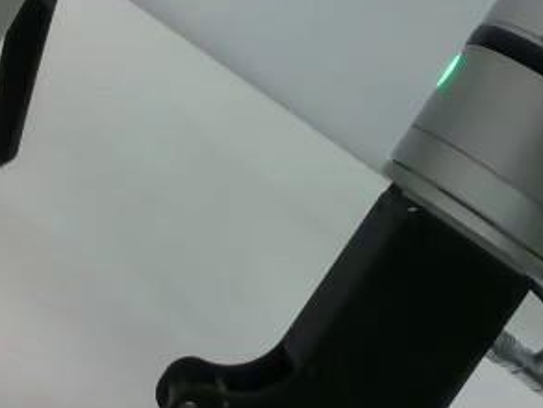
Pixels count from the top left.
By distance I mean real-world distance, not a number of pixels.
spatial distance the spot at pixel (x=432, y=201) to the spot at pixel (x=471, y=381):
37.5 centimetres
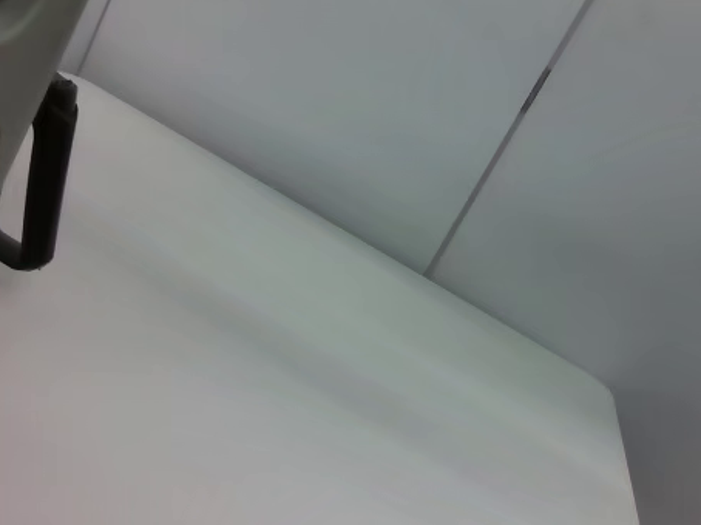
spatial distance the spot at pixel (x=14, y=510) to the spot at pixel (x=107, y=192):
35.8 centimetres
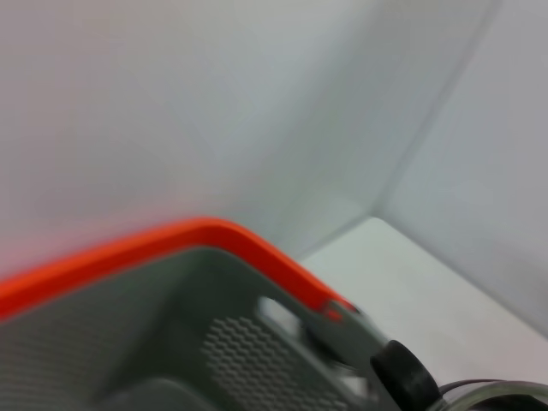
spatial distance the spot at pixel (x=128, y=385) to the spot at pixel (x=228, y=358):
10.0 centimetres
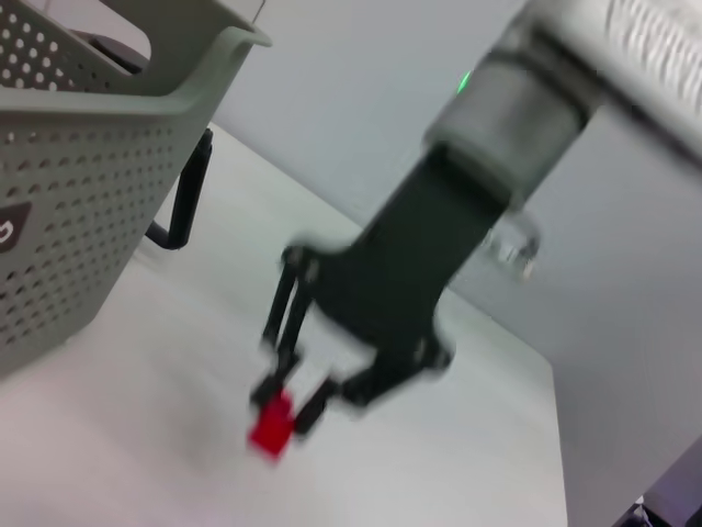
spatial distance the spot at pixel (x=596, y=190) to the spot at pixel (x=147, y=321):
61.3 centimetres
